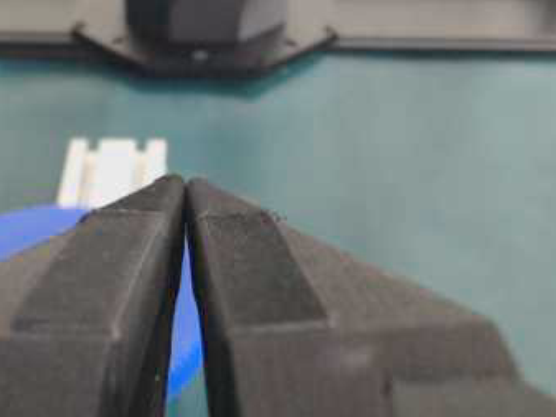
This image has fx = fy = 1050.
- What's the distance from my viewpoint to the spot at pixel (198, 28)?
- approximately 32.0 inches
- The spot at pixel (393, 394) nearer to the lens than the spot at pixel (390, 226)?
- yep
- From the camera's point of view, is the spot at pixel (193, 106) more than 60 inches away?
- nope
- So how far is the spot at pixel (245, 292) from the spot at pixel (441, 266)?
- approximately 21.3 inches
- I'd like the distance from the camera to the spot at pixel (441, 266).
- approximately 25.2 inches
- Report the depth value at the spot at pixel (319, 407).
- approximately 3.6 inches
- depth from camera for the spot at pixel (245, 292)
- approximately 4.3 inches
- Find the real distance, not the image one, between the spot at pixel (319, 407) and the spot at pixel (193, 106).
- approximately 27.9 inches
